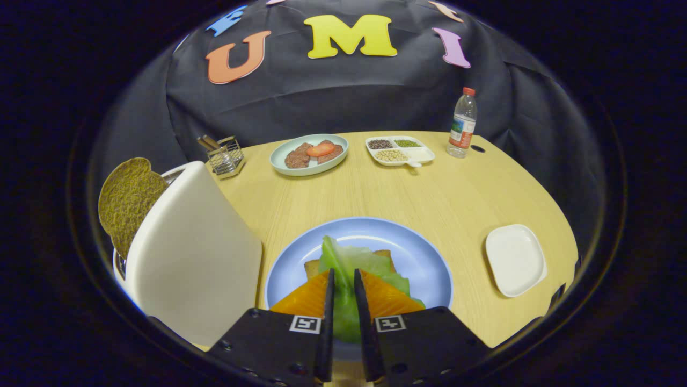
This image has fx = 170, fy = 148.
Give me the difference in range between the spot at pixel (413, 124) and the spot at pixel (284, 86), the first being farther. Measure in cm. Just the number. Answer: 17.5
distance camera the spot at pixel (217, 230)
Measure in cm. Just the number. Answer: 12.0
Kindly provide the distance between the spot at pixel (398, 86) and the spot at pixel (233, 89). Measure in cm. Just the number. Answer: 68.5
